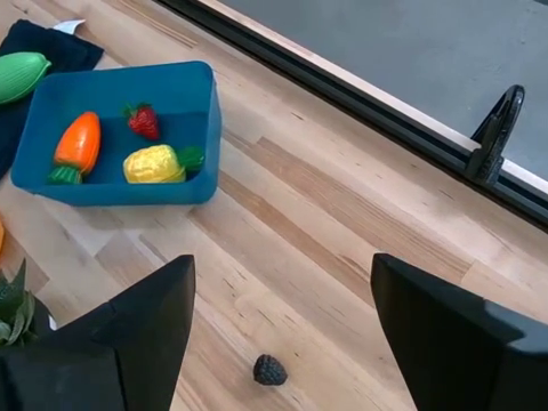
If the picture were mirrored horizontally, on which side of the dark berry would the small strawberry at column 140, row 119 show up, right or left? Right
If the camera were level and pointing due south, would the carrot be toward the west or east? East
